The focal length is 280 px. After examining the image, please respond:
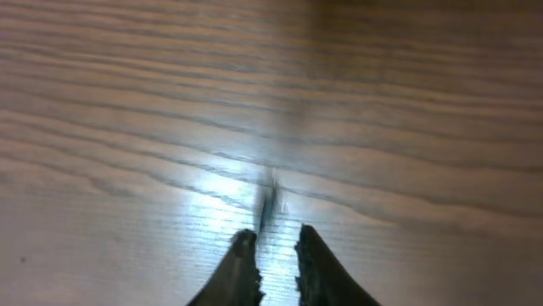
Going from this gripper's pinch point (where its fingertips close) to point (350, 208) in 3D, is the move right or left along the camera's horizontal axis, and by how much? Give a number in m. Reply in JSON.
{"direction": "right", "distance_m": 0.053}

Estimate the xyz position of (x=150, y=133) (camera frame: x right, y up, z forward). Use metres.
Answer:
(-0.075, 0.011, 0.174)

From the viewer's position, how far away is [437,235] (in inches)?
7.02

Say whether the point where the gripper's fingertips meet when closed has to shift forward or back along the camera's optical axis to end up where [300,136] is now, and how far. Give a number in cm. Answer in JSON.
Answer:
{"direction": "forward", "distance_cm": 7.1}

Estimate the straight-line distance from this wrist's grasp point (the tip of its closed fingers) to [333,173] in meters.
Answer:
0.089

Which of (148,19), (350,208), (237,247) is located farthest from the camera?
(350,208)

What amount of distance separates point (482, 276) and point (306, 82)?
17.8 centimetres

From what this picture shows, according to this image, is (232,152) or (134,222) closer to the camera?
(232,152)

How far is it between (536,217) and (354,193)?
0.112m

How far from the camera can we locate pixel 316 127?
16.3 centimetres

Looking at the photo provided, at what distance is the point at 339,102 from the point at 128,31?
126 millimetres

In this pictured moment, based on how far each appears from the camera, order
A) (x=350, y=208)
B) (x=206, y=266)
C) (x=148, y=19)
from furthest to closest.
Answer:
(x=206, y=266) → (x=350, y=208) → (x=148, y=19)

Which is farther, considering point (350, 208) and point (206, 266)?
point (206, 266)

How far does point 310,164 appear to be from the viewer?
6.73 inches

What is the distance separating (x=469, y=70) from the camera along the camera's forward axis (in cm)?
14.6

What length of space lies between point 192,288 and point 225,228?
63mm

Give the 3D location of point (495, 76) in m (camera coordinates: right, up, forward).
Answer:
(0.121, 0.040, 0.146)

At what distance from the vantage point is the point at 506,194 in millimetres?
166

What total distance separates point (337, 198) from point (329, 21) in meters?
0.104

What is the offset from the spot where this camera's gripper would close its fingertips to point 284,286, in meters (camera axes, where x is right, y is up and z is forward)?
(0.012, -0.065, 0.108)

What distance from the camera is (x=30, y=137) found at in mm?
181

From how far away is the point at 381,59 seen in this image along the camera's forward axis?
14.8cm

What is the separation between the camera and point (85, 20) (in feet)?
0.508

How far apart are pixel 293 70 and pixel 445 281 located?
0.177 m

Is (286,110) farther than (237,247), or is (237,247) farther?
(286,110)

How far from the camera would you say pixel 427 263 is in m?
0.186

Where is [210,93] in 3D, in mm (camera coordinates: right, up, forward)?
(-34, 34, 162)
